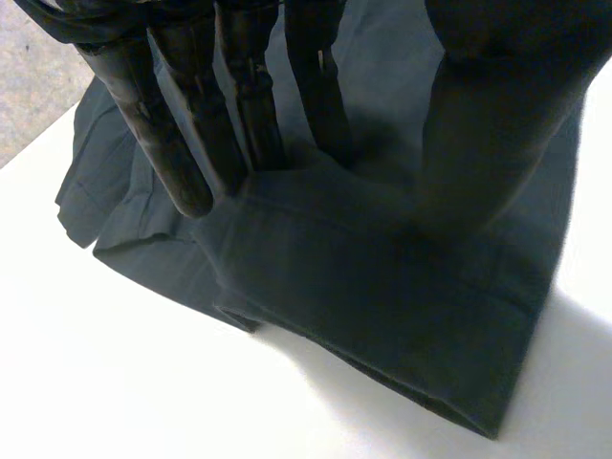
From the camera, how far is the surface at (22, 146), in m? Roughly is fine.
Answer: ~0.65 meters
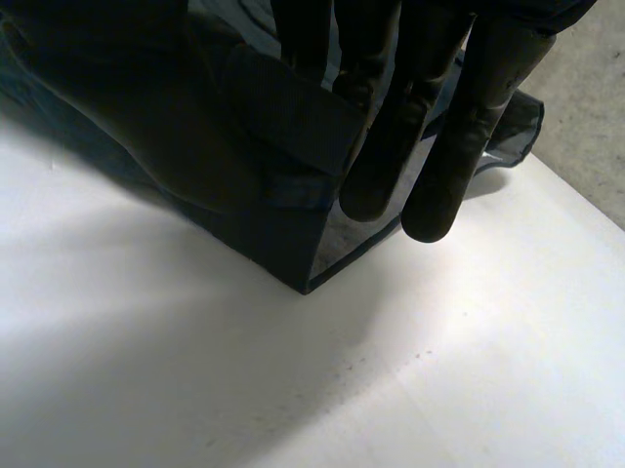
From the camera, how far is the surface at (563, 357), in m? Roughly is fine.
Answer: ~0.32 meters
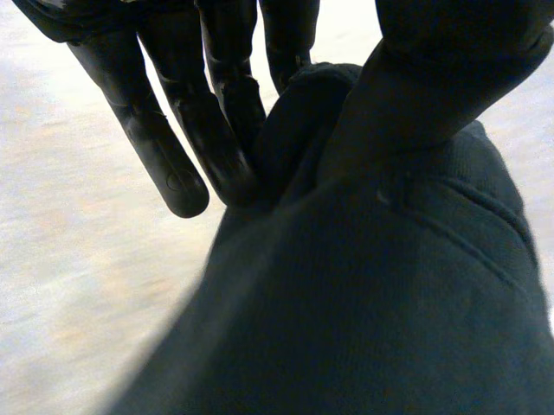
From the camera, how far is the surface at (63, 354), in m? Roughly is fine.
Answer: ~0.51 meters
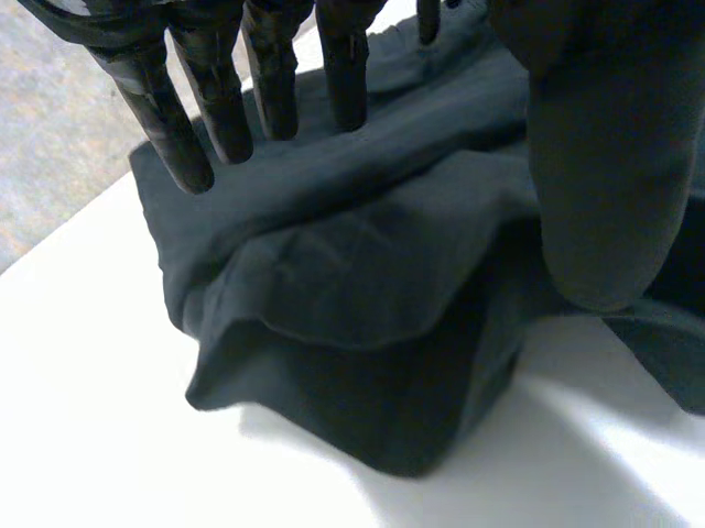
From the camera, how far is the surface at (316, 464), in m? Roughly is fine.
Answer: ~0.28 meters
